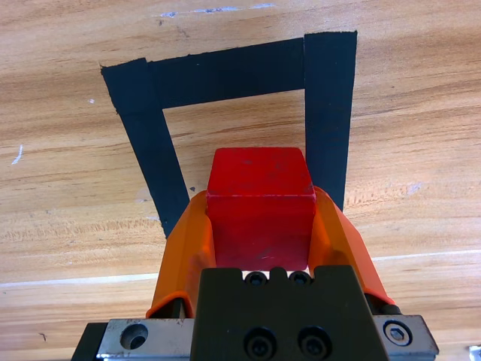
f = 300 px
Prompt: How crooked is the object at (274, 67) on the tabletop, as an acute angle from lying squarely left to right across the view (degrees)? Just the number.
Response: 9

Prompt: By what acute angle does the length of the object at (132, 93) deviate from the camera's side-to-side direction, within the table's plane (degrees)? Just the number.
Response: 82

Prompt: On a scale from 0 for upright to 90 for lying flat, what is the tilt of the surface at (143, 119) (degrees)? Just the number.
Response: 89

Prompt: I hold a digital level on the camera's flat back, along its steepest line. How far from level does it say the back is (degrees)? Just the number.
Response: 35

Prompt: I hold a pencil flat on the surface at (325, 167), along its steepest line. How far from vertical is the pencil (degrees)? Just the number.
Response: 90

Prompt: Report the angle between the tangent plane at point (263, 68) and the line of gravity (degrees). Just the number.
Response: 90

